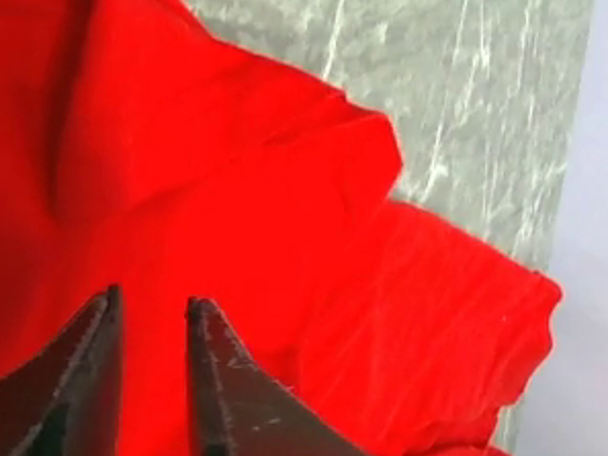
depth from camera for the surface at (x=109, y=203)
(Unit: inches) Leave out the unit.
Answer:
6.8
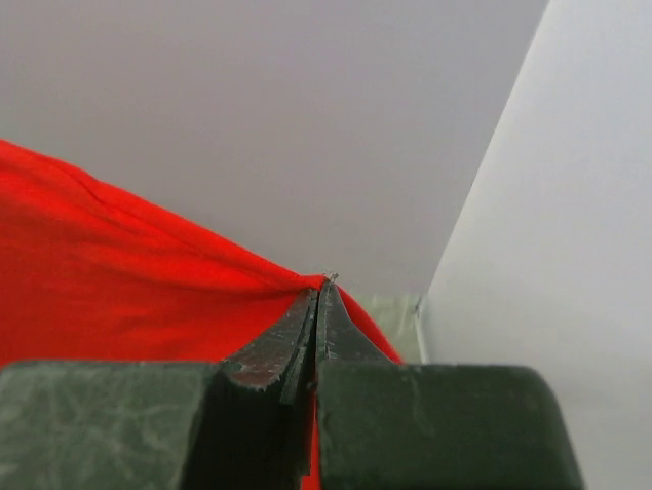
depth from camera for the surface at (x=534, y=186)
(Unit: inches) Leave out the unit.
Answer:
16.7
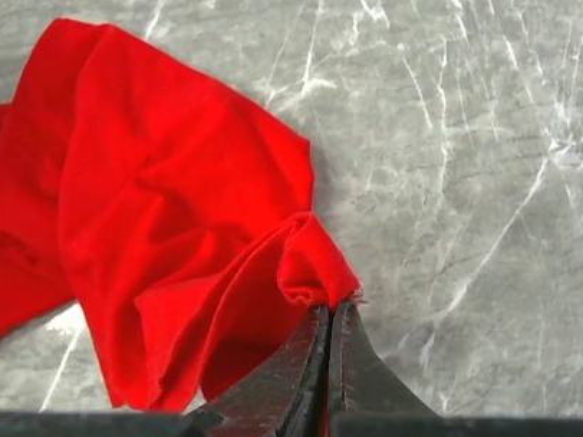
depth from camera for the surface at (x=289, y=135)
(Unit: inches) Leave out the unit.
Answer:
14.4
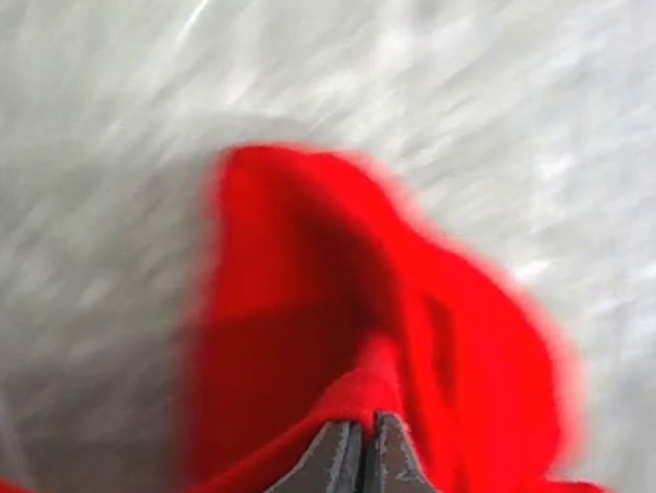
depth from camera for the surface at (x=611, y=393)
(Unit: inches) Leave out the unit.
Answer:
19.1
